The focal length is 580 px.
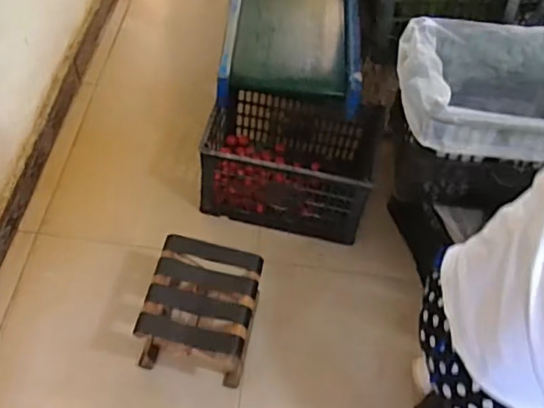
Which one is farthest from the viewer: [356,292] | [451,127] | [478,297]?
[356,292]

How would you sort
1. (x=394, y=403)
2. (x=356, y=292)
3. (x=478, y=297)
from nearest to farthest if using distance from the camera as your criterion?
(x=478, y=297)
(x=394, y=403)
(x=356, y=292)

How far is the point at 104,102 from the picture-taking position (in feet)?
5.59

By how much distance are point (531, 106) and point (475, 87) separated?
13.7cm

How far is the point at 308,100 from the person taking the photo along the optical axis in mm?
1531

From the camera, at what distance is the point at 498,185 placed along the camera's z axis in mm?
1242

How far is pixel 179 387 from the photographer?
4.169 feet

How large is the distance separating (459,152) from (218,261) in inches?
21.84

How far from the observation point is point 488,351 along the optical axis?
0.88 metres

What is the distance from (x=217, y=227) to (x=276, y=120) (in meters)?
0.33

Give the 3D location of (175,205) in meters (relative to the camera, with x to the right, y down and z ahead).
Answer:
(-0.254, 0.005, 1.517)

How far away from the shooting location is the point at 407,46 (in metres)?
1.22

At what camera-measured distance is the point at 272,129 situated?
5.205 ft

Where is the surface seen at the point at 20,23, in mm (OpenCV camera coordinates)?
(-602, -432, 1362)

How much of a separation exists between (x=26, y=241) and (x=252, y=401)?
68.1 centimetres

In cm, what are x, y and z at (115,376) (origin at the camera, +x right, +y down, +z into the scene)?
(-34.4, 37.9, 125.9)

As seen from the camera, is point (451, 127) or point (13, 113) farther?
point (13, 113)

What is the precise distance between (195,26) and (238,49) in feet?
2.52

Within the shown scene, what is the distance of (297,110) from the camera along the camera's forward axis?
1.55 m

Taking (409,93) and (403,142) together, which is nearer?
(409,93)

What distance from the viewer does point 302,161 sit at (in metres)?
1.62

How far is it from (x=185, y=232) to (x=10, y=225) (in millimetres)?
440

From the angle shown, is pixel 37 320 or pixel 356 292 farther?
pixel 356 292
